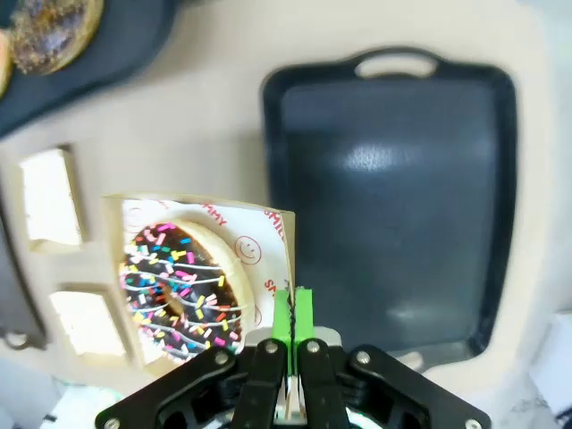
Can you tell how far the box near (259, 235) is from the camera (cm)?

It's about 15.7 cm away.

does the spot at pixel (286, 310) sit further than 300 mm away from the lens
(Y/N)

N

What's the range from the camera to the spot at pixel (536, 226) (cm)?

That's 34.9 cm.

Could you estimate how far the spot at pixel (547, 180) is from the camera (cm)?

About 32.9 cm.

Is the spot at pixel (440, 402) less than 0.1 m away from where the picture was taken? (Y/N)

Y

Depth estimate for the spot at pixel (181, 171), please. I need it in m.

Depth: 0.364 m.

